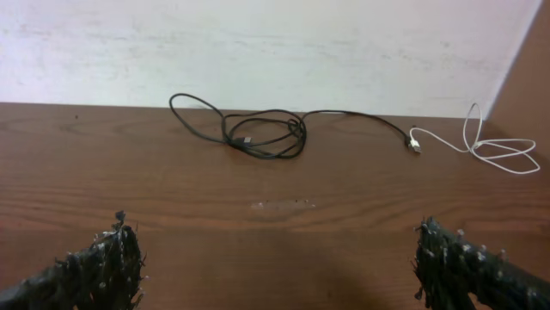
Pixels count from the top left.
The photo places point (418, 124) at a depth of 23.6 inches.
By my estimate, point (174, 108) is 23.6 inches from the camera.
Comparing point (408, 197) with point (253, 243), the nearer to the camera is point (253, 243).
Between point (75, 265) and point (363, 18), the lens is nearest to point (75, 265).
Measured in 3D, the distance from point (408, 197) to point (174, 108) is 18.9 inches.
